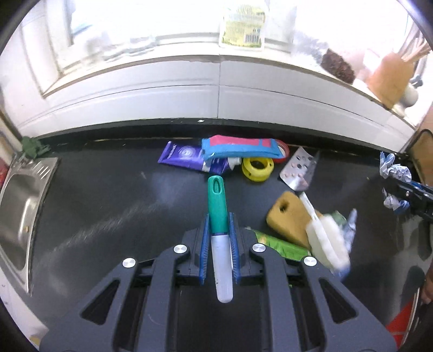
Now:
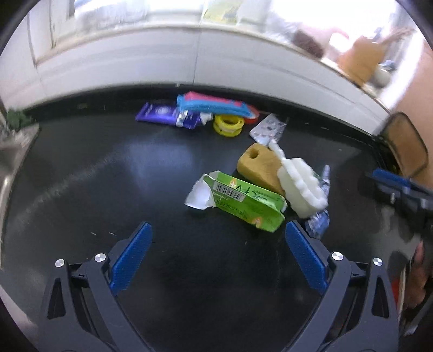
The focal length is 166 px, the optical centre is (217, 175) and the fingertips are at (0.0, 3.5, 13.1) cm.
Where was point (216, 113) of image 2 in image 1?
[245, 157]
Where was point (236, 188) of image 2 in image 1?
[265, 245]
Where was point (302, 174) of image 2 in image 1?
[330, 235]
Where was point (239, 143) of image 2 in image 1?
[268, 188]
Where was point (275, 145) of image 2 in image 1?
[306, 201]
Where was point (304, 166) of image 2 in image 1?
[333, 226]
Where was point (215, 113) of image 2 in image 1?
[243, 157]
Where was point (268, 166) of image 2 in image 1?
[297, 220]
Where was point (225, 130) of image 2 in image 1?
[254, 175]
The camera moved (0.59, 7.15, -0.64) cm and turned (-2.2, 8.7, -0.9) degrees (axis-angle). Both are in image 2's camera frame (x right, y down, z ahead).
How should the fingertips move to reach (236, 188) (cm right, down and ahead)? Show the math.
In image 1: (265, 245)
Lens distortion: too large to triangulate
Depth ≈ 22.5 cm
Right of the camera = (x - centre x) · depth / focal length = (236 - 217) · 22.5 / 166 = 2.6 cm
Down from the camera = (y - centre y) · depth / focal length = (188 - 175) · 22.5 / 166 = 1.8 cm
From the fingertips = (right, down, depth) - fingertips = (2.6, 1.8, 22.5) - (0.0, 3.5, 13.1) = (2.6, -1.7, 9.4) cm
Between the fingers? no
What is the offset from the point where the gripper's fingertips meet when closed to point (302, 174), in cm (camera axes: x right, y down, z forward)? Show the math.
In image 1: (330, 235)
Lens distortion: too large to triangulate
Depth ≈ 19.2 cm
Right of the camera ≈ 10.9 cm
Down from the camera ≈ -0.2 cm
From the fingertips = (right, down, depth) - fingertips = (10.9, -0.2, 19.2) - (0.0, 3.5, 13.1) = (10.9, -3.7, 6.1) cm
Between the fingers? no
